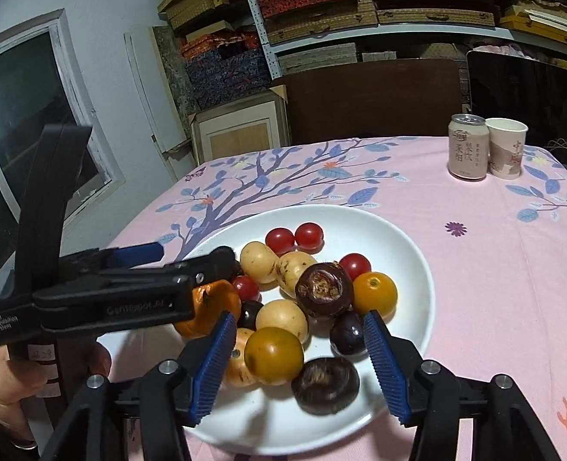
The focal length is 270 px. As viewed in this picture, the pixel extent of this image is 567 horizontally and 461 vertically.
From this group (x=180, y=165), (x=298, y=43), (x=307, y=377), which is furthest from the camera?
(x=180, y=165)

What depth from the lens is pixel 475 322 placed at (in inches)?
6.46

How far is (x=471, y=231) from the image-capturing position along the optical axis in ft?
0.799

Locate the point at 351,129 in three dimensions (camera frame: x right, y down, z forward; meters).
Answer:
(0.315, -0.484, 1.173)

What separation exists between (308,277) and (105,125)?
4.748 ft

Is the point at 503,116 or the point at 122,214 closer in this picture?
the point at 503,116

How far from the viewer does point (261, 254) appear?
0.797 feet

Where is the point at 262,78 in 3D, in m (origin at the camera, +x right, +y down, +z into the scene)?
(-0.126, -0.839, 1.291)

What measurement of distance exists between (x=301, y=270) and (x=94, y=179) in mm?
1443

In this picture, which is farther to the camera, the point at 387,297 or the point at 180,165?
the point at 180,165

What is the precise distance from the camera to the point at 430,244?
0.818 ft

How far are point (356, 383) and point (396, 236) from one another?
0.138 metres

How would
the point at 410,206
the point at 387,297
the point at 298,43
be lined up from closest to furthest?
the point at 387,297, the point at 410,206, the point at 298,43

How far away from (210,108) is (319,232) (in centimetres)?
150.3

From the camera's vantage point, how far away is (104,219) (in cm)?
115.8

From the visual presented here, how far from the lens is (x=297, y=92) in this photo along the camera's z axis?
1.181 metres

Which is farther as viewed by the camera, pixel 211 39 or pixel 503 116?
pixel 211 39

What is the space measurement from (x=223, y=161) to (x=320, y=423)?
63.5 centimetres

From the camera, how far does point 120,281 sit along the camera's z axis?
4.15 inches

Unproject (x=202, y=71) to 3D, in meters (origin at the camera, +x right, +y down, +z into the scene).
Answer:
(-0.517, -0.997, 1.393)

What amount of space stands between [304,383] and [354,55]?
1.303 meters

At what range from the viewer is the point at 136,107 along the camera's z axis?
1.219m

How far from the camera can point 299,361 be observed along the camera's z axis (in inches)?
5.81
